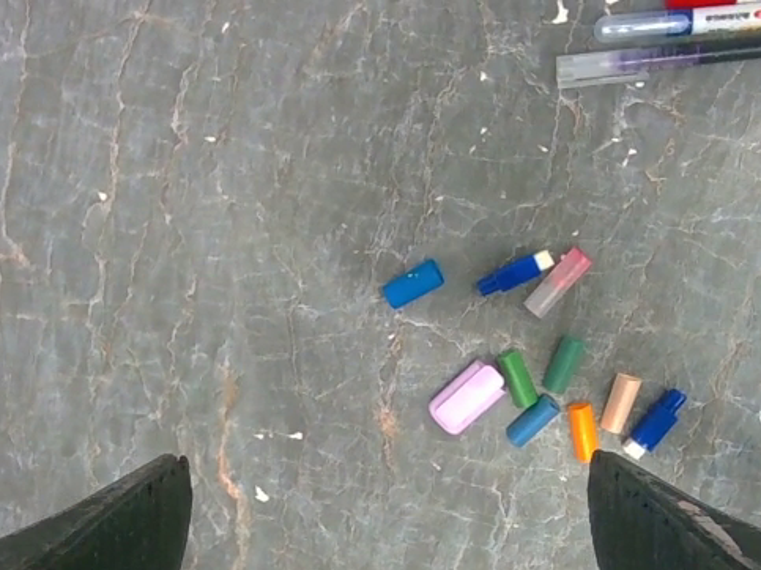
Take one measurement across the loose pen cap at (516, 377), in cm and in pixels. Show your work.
Actual span ≈ 3.2 cm
Opposite edges: (506, 352), (529, 407)
Apparent span = √((529 - 506)² + (407 - 352)²) = 60 px
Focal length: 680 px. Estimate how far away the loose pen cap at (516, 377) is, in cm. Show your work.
Depth = focal length · actual span / apparent span = 680 · 3.2 / 60 = 36.3 cm
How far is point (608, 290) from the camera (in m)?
0.35
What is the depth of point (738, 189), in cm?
33.0
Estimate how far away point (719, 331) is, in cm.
34.6
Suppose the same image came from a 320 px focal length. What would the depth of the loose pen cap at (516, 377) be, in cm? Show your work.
Depth = focal length · actual span / apparent span = 320 · 3.2 / 60 = 17.1 cm
